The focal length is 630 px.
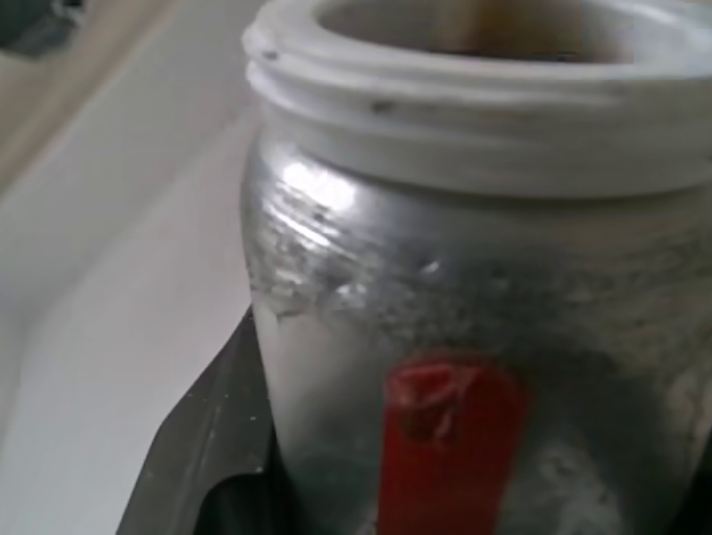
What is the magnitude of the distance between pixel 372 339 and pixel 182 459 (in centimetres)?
2.3

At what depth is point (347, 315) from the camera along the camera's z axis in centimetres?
5.5

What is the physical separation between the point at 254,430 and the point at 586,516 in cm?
3.3

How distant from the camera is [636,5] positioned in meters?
0.062

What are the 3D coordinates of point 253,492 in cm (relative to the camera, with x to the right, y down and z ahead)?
(-1.0, 2.1, 5.9)

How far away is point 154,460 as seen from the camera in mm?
63

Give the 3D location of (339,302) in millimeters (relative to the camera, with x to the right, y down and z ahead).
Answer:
(-1, 3, 55)

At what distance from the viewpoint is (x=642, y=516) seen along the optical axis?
6.0 cm

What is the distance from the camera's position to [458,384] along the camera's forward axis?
0.180 feet

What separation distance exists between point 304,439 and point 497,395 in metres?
0.018

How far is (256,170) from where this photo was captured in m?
0.062

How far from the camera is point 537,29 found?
0.221 ft

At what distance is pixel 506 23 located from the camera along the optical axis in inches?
2.68

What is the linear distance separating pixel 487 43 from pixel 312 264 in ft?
0.109

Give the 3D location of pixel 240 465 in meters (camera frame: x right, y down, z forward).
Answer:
(-0.011, 0.019, 0.060)

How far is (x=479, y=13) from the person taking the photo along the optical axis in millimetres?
68
